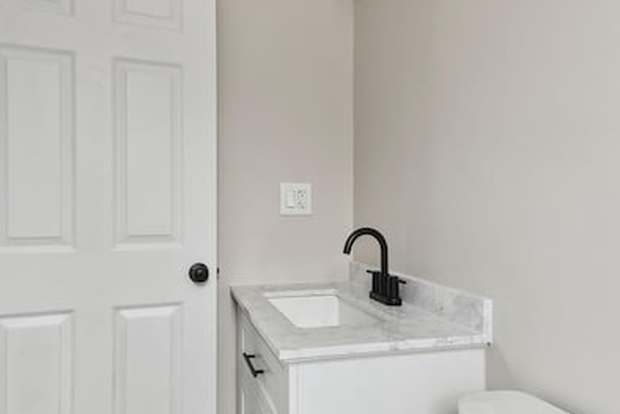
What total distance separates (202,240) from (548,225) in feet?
3.24

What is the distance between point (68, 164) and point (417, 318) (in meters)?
1.11

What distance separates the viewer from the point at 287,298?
5.02 ft

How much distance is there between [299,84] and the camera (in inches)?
66.7

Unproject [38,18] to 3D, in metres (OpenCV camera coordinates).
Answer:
(-0.81, -0.56, 1.22)

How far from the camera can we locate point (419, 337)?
1.02 meters

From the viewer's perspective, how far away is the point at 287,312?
1.53 meters

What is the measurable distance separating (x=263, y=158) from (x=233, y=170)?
13 cm

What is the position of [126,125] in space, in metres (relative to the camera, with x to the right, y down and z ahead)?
(-0.58, -0.26, 1.33)

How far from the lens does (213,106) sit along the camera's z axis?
4.68 ft

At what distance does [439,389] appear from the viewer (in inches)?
41.0

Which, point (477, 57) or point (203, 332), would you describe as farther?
point (203, 332)

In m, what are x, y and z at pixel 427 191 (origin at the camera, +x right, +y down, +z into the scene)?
(0.34, -0.05, 1.31)

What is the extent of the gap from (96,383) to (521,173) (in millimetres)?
1318

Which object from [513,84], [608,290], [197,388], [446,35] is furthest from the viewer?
[197,388]

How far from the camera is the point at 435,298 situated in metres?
1.24

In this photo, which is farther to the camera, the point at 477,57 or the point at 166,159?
the point at 166,159

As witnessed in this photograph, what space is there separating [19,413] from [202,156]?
36.8 inches

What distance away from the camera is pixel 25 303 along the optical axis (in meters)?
1.23

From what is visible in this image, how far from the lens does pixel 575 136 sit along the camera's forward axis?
86 centimetres

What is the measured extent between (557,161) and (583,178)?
7 cm

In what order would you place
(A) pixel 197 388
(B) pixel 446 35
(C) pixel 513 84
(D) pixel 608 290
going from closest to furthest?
(D) pixel 608 290 → (C) pixel 513 84 → (B) pixel 446 35 → (A) pixel 197 388

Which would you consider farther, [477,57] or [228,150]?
[228,150]
